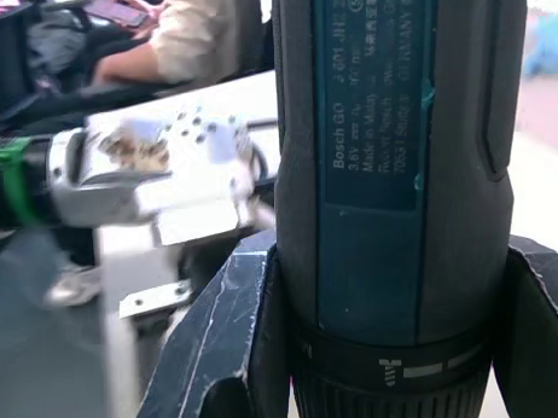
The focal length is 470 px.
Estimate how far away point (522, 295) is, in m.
0.072
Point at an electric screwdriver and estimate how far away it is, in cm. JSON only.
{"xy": [401, 13], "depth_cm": 5.7}
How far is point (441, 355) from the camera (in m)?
0.070
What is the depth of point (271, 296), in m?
0.070
